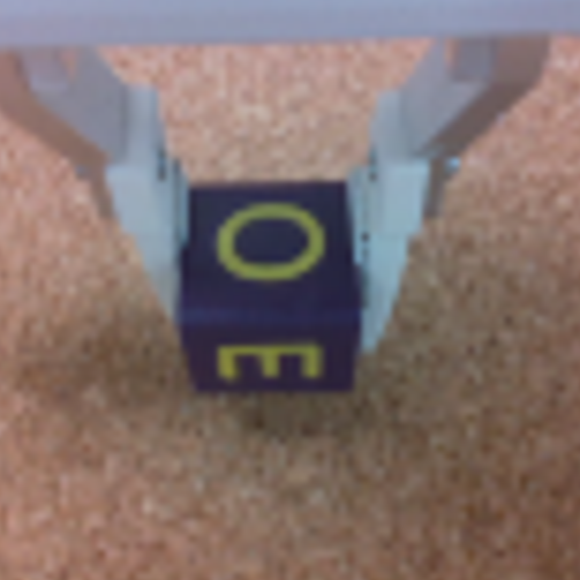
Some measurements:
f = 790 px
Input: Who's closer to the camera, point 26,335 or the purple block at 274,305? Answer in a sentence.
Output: Checking point 26,335 against the purple block at 274,305, the one with less depth is the purple block at 274,305.
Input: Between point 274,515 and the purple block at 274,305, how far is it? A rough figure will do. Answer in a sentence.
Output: A straight line from the purple block at 274,305 to point 274,515 would be 53 millimeters long.
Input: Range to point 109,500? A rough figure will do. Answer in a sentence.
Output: Point 109,500 appears at a camera distance of 184 millimeters.
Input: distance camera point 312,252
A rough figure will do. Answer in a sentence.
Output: Seen from the camera, point 312,252 lies at a depth of 168 millimeters.
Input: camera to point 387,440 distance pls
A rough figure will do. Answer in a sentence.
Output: Looking through the camera, point 387,440 is about 191 millimeters away.
